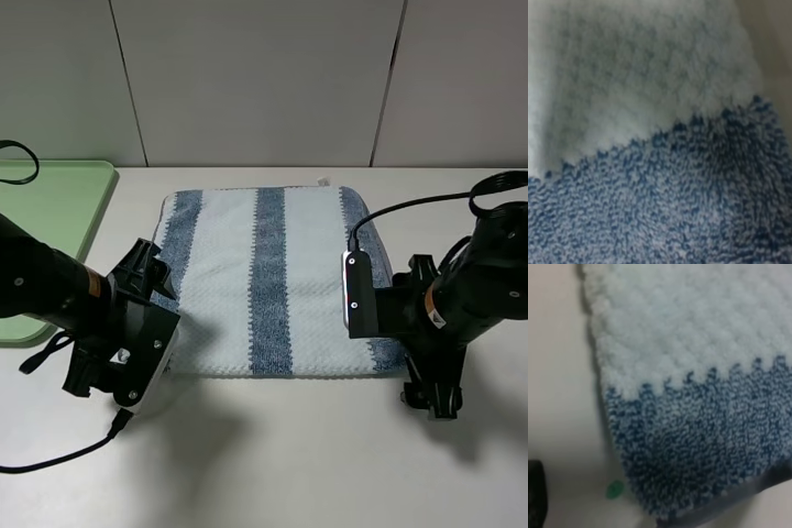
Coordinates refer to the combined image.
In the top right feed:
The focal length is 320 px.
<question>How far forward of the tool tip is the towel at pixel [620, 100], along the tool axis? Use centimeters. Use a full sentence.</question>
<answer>For the fingertips to be even with the towel at pixel [620, 100], the arm must advance 2.0 centimeters.</answer>
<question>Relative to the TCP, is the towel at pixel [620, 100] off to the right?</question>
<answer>no</answer>
